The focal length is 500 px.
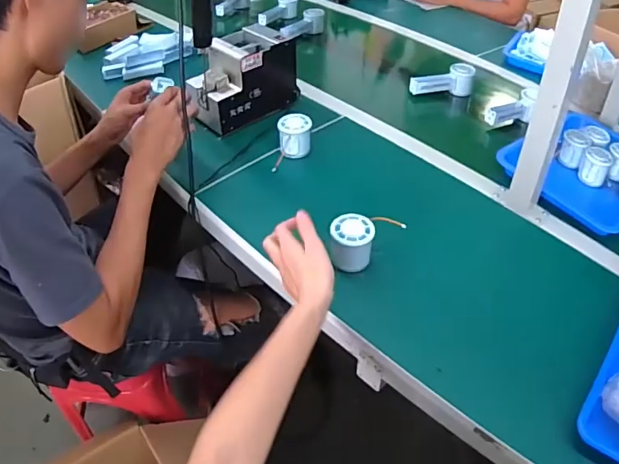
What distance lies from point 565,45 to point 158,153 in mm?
594

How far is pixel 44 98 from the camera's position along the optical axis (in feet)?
2.970

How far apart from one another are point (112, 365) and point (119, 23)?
0.988 meters

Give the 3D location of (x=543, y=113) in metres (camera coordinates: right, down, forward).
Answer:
(0.320, -0.170, 0.621)

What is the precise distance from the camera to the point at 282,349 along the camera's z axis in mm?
480

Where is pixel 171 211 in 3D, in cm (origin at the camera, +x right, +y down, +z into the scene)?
(-42.7, -6.1, 147.5)

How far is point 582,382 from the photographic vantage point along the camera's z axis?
1.720 ft

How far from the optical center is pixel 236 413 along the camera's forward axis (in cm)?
41.3

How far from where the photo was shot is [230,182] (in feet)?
2.693

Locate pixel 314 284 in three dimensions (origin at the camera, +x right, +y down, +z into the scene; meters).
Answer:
(0.005, 0.059, 0.550)

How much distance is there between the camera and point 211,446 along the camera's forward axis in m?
0.387

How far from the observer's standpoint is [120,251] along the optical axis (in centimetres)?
67.2

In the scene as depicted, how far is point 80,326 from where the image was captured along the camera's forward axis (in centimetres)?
64.0

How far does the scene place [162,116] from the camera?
721mm
